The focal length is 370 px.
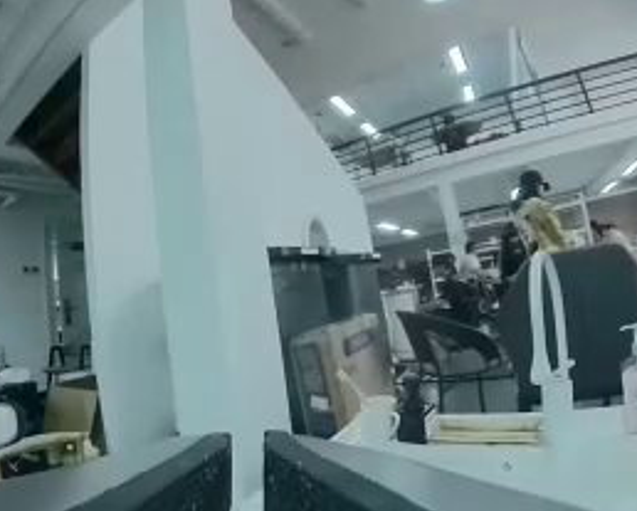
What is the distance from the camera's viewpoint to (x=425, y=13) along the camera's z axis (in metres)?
5.506

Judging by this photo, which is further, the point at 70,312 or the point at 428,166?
the point at 428,166

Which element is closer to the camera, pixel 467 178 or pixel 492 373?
pixel 492 373

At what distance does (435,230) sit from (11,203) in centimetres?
597.1

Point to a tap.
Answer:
[549, 327]

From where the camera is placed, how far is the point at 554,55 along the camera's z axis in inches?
197.63

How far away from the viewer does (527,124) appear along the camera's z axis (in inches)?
212.89

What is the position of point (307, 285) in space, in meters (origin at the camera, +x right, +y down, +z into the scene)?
(-0.045, 0.127, 1.599)

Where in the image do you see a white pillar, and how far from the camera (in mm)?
(169, 191), 944 mm

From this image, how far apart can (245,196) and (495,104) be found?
5906 millimetres

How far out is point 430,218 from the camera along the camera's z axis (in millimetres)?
6155

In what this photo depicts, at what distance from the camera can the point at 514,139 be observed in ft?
17.447

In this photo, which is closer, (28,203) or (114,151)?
(114,151)

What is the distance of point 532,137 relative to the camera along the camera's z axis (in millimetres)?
5205

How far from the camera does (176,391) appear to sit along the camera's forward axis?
0.924 meters

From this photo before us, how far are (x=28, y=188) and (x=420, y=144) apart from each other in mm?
5686

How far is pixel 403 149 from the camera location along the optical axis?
625.3 centimetres

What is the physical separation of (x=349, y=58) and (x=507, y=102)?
8.865 feet

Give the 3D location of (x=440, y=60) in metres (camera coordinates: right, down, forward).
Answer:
(2.128, -3.213, 5.863)
